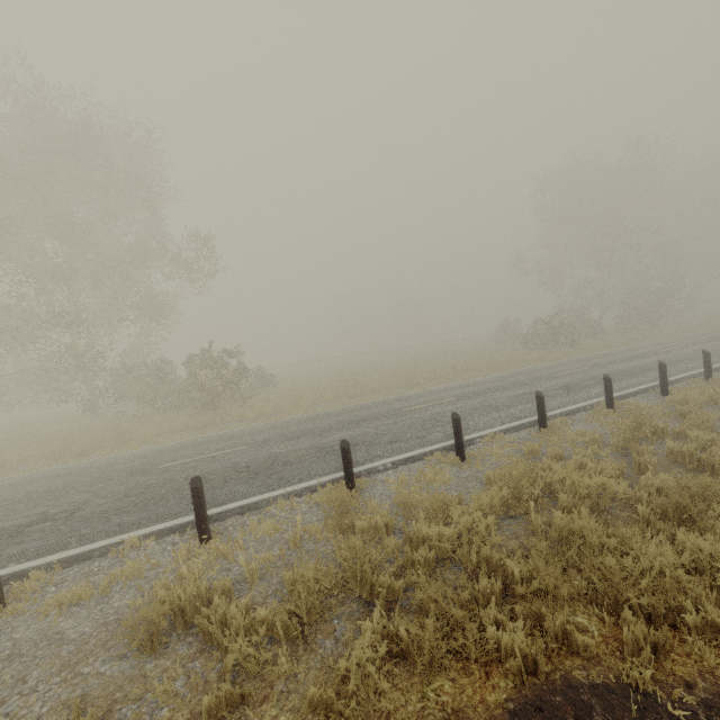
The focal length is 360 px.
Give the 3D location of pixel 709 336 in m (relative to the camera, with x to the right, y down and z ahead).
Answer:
(20.71, -1.37, 21.34)

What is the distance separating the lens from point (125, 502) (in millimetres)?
7328

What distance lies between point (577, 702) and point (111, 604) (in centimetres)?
517

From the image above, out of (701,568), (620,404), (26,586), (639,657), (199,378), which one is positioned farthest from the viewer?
(199,378)

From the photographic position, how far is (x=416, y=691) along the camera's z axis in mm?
3139

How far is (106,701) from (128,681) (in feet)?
0.65

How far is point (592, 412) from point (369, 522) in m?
7.68

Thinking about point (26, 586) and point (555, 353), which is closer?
point (26, 586)

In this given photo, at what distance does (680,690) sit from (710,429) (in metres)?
6.61

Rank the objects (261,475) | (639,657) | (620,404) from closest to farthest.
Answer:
(639,657) < (261,475) < (620,404)

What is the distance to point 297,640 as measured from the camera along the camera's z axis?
12.0 ft

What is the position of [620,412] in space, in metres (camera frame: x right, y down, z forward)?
(6.70, 1.35, 9.27)

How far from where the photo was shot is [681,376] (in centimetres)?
1245

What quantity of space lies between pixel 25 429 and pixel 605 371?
2810cm

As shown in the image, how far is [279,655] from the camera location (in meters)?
3.45

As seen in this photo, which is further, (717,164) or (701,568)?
(717,164)

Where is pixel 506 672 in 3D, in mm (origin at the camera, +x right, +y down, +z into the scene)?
(1305, 2776, 3201)

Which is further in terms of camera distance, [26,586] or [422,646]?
[26,586]

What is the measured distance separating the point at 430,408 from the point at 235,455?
6.21 metres

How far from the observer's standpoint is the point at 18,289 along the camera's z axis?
14.6 metres

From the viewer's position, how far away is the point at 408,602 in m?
4.00

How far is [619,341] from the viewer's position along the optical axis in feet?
85.7
